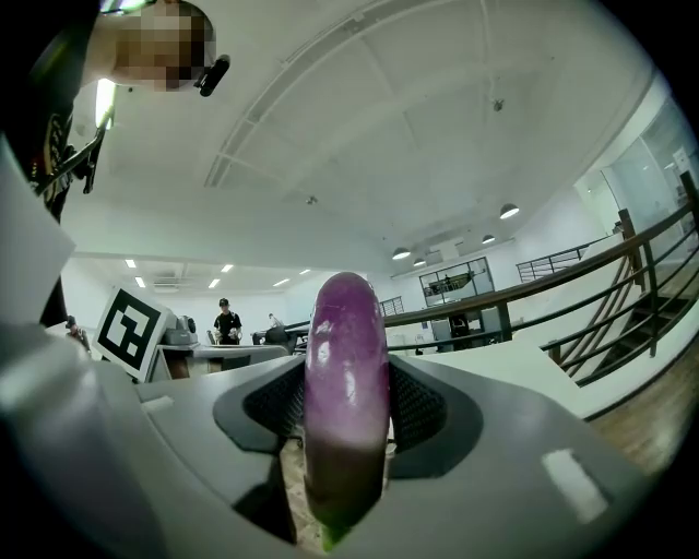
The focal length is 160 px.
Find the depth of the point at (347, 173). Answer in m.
It's roughly 3.052 metres from the lens.
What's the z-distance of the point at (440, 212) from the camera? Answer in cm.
Roughly 493.1 centimetres from the viewpoint.
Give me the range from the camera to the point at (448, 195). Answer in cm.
I'd say 420.4 centimetres.
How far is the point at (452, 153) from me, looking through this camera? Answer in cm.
Close to 278.0 centimetres.
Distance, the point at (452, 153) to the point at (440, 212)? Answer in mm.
~2354 millimetres
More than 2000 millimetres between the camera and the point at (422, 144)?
Yes
